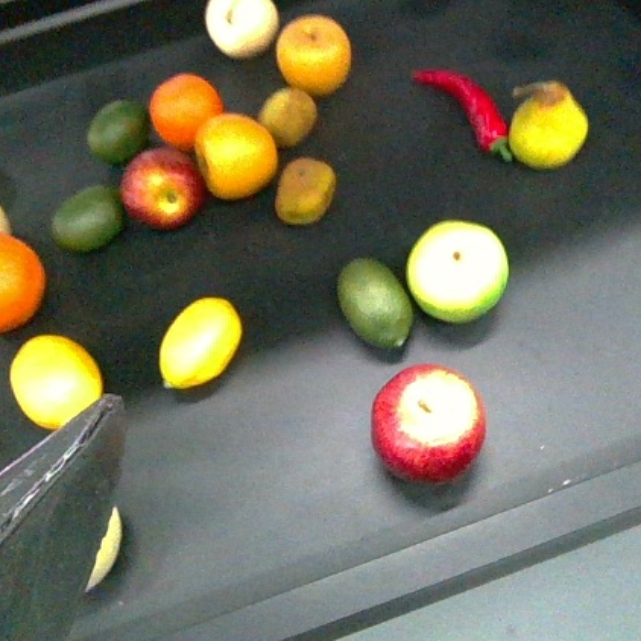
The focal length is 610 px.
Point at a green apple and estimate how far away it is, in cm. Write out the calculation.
Pixel: (457, 271)
Opposite edges: (408, 259), (507, 284)
Apparent span = sqrt((507 - 408)^2 + (284 - 259)^2) = 102 px
Actual span: about 8.4 cm
Depth = focal length * actual span / apparent span = 610 * 8.4 / 102 = 50.2 cm
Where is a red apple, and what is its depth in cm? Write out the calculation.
Pixel: (429, 423)
Opposite edges: (428, 365), (428, 482)
Apparent span = 482 - 365 = 117 px
Actual span: about 8.2 cm
Depth = focal length * actual span / apparent span = 610 * 8.2 / 117 = 42.8 cm
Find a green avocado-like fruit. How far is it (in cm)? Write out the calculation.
Pixel: (374, 301)
Opposite edges: (347, 263), (403, 346)
Apparent span = sqrt((403 - 347)^2 + (346 - 263)^2) = 100 px
Actual span: about 8.7 cm
Depth = focal length * actual span / apparent span = 610 * 8.7 / 100 = 53.1 cm
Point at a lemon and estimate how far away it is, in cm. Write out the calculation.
Pixel: (201, 342)
Opposite edges: (164, 380), (235, 309)
Apparent span = sqrt((235 - 164)^2 + (380 - 309)^2) = 100 px
Actual span: about 8.4 cm
Depth = focal length * actual span / apparent span = 610 * 8.4 / 100 = 51.2 cm
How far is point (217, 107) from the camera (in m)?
0.672
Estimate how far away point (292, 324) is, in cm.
54.7
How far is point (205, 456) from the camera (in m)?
0.492
